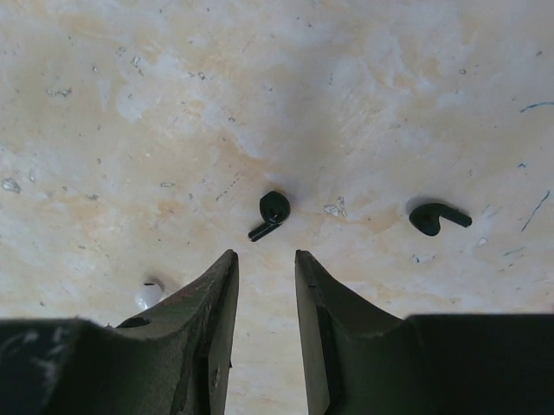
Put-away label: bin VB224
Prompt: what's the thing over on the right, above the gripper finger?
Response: It's a black earbud with a short stem.

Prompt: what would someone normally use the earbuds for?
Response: They're worn in the ears to listen to audio.

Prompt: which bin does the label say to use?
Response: Bin VB224

Prompt: Distance of the black earbud located at (273, 213) from the gripper fingertips? Answer in a sentence.
Response: The gap between the jaw tips and the black earbud located at (273, 213) is about 1.1 inches.

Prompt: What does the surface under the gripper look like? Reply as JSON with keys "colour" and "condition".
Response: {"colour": "cream", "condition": "scuffed and marked"}

